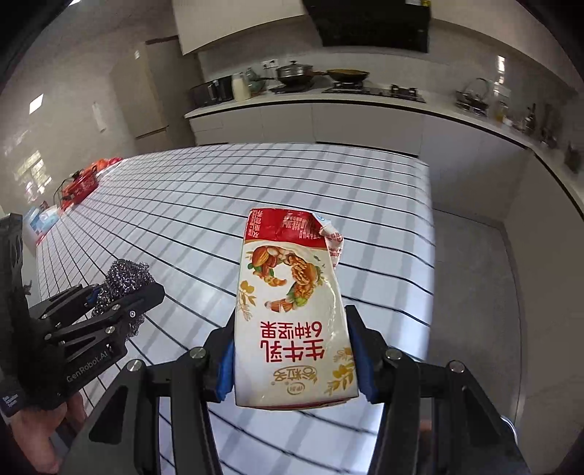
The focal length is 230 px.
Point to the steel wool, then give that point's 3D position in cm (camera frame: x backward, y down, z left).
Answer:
[124,278], at (-14.1, 2.1, 13.6)

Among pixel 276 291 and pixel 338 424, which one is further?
pixel 338 424

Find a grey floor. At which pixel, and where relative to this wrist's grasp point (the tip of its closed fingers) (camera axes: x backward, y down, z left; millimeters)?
[471, 292], offset (-890, 206, -1059)

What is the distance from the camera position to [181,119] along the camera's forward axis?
181.9 cm

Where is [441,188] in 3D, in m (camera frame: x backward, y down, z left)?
(-1.349, -0.470, -1.085)

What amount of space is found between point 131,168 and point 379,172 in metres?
0.88

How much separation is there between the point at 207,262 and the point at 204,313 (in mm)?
74

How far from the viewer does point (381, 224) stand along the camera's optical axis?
274 mm

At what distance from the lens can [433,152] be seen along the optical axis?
3.900ft

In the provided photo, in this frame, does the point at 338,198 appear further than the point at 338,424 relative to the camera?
Yes

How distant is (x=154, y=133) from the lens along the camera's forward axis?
70.87 inches

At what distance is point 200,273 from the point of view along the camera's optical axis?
10.19 inches

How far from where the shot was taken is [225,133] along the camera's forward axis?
177.1 centimetres

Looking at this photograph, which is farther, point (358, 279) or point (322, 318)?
point (358, 279)

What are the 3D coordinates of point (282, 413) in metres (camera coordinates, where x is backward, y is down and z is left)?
(-0.147, 0.130, 0.010)

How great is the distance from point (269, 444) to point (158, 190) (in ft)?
1.77

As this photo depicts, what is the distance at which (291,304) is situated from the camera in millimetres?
101

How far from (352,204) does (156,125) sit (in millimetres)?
2370

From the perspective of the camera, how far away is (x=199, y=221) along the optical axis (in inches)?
13.09
